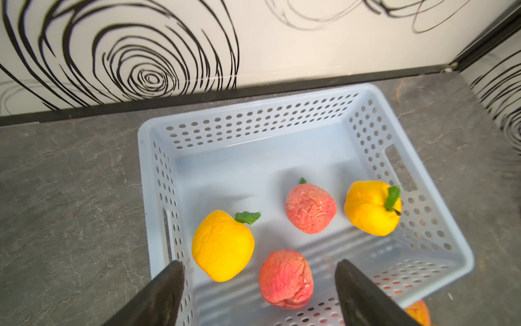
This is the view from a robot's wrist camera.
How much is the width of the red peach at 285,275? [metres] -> About 0.061 metres
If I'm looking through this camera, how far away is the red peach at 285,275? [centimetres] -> About 19.9 centimetres
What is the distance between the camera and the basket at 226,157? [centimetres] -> About 29.1 centimetres
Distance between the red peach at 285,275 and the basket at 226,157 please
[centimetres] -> About 17.3 centimetres
